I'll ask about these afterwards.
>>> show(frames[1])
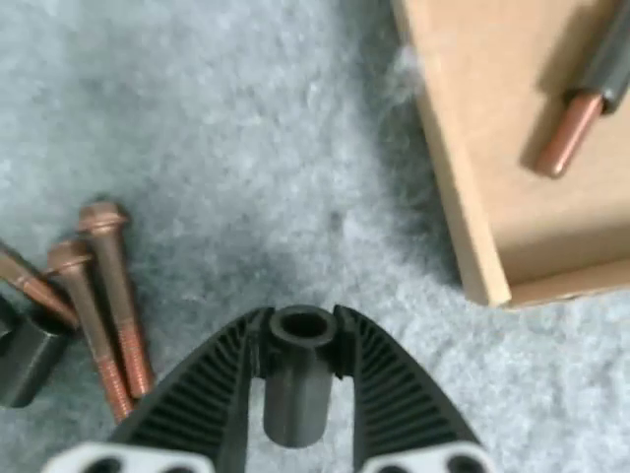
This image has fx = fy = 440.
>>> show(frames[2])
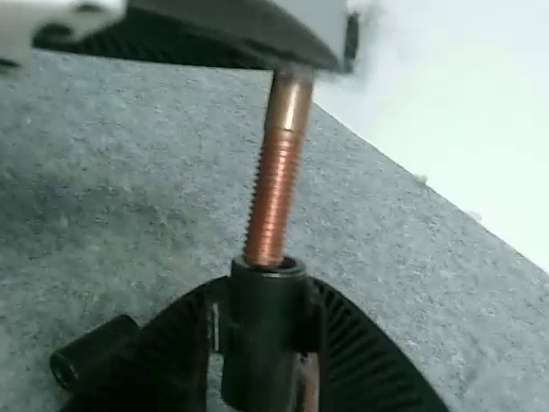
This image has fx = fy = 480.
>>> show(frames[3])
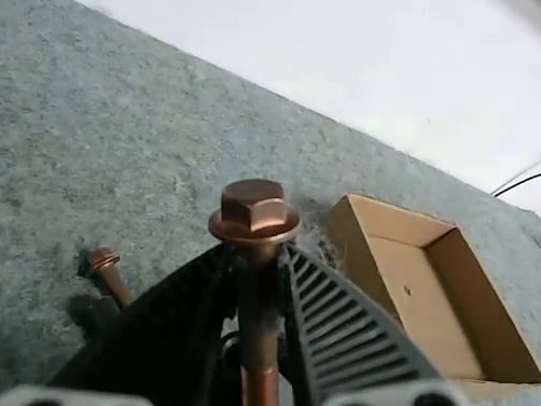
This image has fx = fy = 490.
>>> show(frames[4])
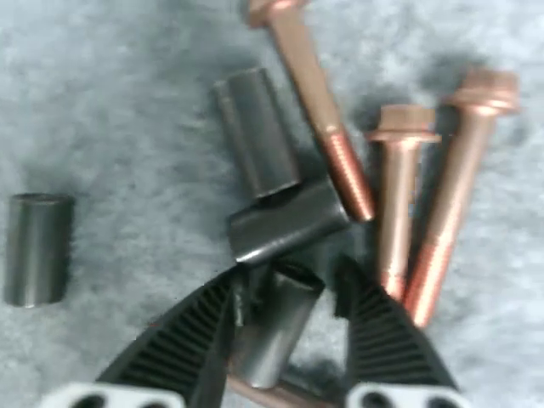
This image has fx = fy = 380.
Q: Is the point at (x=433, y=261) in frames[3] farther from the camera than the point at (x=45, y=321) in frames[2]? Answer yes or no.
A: Yes
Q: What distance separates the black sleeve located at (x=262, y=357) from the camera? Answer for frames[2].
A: 11.4 cm
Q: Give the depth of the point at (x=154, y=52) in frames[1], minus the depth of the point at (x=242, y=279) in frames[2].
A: 6.7 cm
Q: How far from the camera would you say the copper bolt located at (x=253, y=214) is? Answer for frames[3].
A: 10.9 cm
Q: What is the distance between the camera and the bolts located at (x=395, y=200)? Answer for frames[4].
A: 10.1 cm
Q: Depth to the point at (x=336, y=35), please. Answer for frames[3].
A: 50.7 cm
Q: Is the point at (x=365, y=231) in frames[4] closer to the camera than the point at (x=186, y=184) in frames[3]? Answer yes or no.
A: Yes
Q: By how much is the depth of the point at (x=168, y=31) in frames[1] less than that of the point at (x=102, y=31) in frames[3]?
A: 24.7 cm
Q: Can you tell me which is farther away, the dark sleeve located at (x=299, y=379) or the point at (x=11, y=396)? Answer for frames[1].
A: The point at (x=11, y=396)
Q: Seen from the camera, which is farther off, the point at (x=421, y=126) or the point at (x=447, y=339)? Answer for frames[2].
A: The point at (x=421, y=126)
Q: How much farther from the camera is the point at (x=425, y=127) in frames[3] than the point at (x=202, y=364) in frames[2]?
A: 53.8 cm
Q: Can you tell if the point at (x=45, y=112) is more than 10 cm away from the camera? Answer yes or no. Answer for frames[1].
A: Yes
